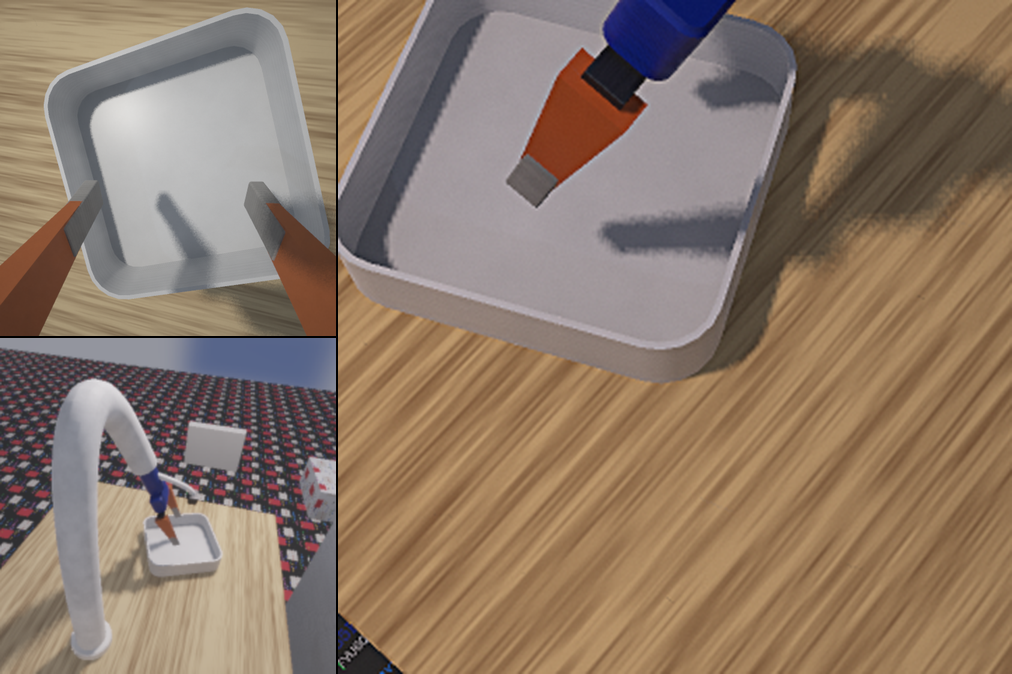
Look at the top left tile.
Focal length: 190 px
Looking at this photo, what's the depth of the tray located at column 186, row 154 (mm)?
194mm

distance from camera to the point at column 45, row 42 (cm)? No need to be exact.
21cm

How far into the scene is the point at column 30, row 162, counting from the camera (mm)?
224mm

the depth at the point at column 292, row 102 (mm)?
142mm

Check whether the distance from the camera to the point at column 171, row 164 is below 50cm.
Yes

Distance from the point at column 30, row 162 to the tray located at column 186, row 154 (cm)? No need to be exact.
19cm

